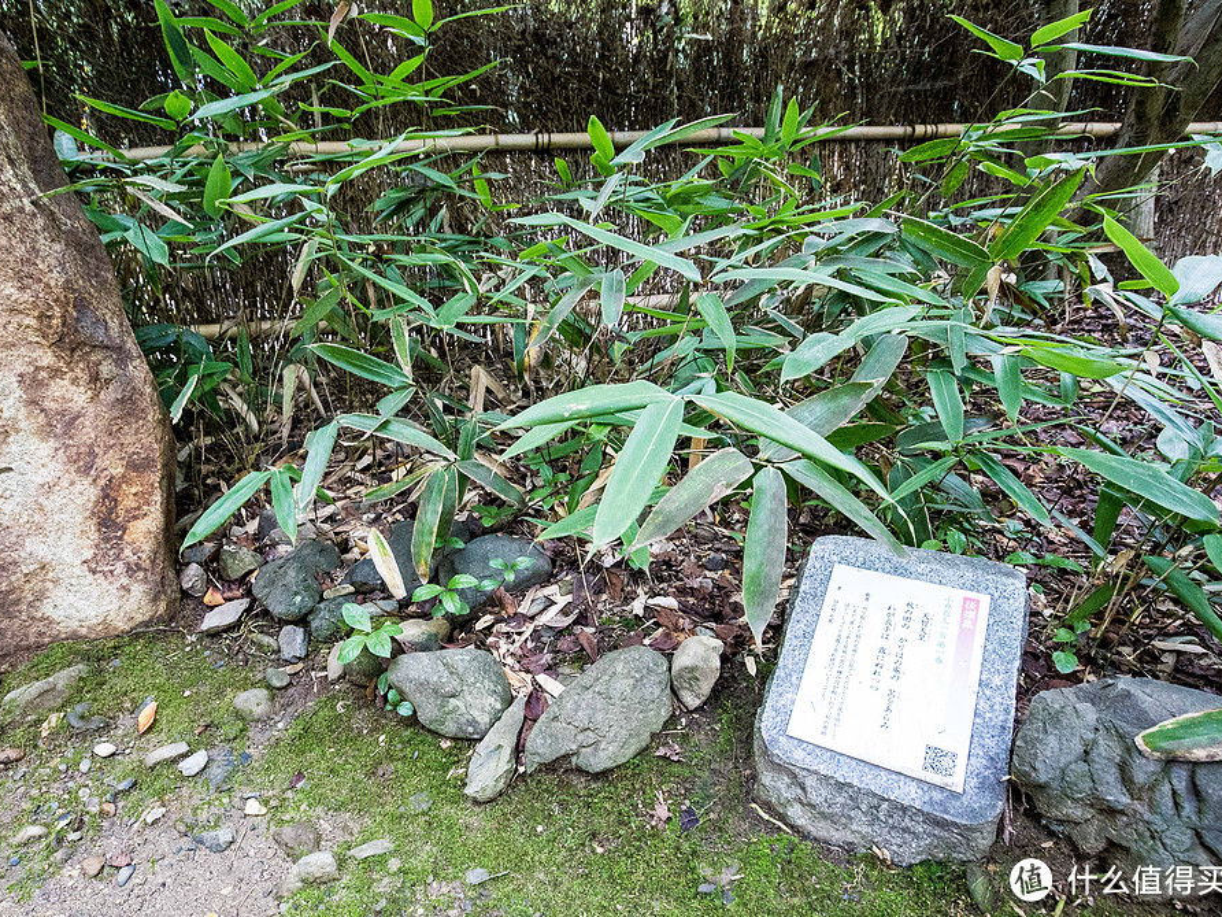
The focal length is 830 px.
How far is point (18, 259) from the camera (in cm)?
129.7
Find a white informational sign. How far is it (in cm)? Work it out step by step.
Location: (893, 673)
Edges: (885, 575), (906, 773)
Apparent size = √((906 - 885)² + (773 - 575)²) = 199 px
Real size ≈ 25.4 cm
Depth = focal length · real size / apparent size = 830 · 25.4 / 199 = 105.9 cm
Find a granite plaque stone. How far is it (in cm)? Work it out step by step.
Location: (893, 699)
Edges: (873, 845), (917, 551)
Apparent size = √((917 - 873)² + (845 - 551)²) = 297 px
Real size ≈ 37.5 cm
Depth = focal length · real size / apparent size = 830 · 37.5 / 297 = 104.8 cm
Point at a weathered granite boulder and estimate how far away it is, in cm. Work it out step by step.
Location: (603, 713)
Edges: (525, 771), (666, 668)
Apparent size = √((666 - 525)² + (771 - 668)²) = 175 px
Real size ≈ 24.8 cm
Depth = focal length · real size / apparent size = 830 · 24.8 / 175 = 117.6 cm
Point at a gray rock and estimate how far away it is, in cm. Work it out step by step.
Location: (874, 788)
Edges: (866, 847), (933, 551)
Apparent size = √((933 - 866)² + (847 - 551)²) = 303 px
Real size ≈ 37.9 cm
Depth = focal length · real size / apparent size = 830 · 37.9 / 303 = 103.8 cm
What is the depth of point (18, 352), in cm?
132.0
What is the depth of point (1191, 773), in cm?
92.7
